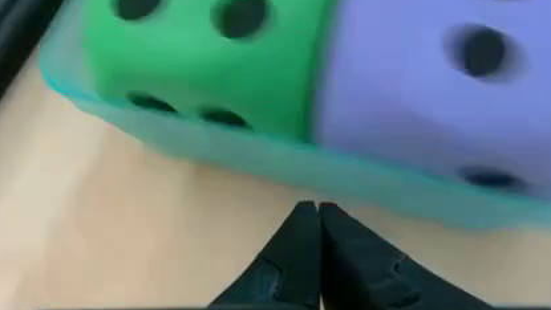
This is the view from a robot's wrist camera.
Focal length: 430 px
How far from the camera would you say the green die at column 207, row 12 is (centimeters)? 12.3
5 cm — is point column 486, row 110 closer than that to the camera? No.
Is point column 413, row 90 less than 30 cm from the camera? Yes.
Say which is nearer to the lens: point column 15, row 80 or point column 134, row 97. point column 134, row 97
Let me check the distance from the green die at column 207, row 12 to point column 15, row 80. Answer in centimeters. 15.4
